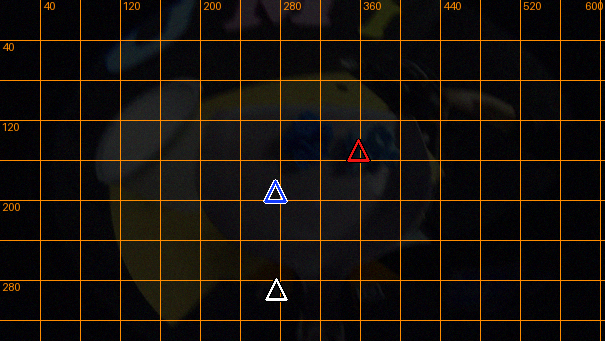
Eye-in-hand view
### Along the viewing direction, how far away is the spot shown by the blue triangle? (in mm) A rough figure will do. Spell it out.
One hundred fifty-seven millimetres

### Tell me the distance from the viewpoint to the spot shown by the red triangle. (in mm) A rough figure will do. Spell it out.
One hundred fifty-four millimetres

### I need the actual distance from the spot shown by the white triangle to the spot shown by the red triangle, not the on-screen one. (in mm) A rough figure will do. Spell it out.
One hundred thirty-eight millimetres

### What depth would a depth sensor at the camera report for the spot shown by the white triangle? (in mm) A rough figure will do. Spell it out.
Seventy-one millimetres

